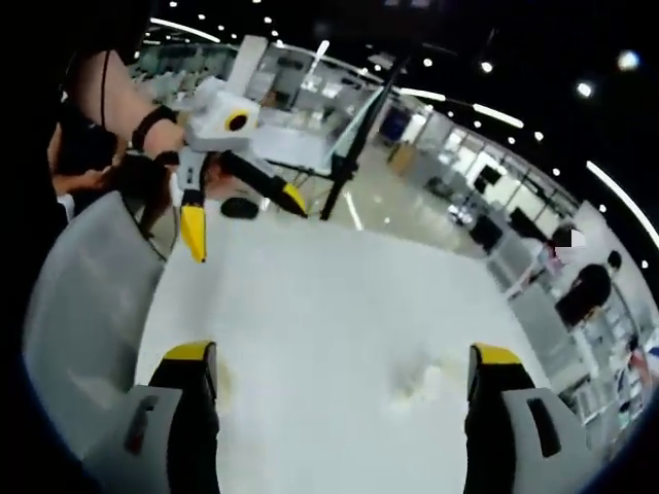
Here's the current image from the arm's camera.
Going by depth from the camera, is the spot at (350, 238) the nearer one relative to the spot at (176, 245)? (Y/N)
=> N
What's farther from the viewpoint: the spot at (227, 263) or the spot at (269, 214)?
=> the spot at (269, 214)
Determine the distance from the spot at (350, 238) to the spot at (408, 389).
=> about 42.7 cm
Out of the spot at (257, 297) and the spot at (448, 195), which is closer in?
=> the spot at (257, 297)
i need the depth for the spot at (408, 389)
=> about 27.9 cm
